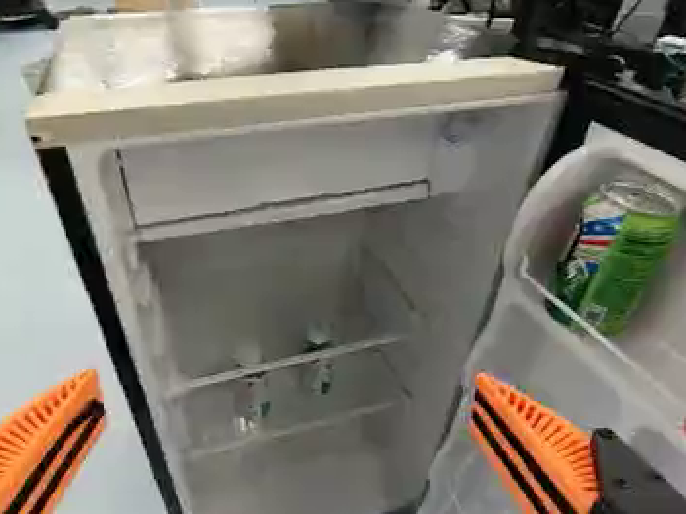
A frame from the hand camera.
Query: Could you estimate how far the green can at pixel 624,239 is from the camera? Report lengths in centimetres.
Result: 33.2 cm, roughly.
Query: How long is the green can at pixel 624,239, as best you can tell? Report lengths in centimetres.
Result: It comes to about 10.8 cm.
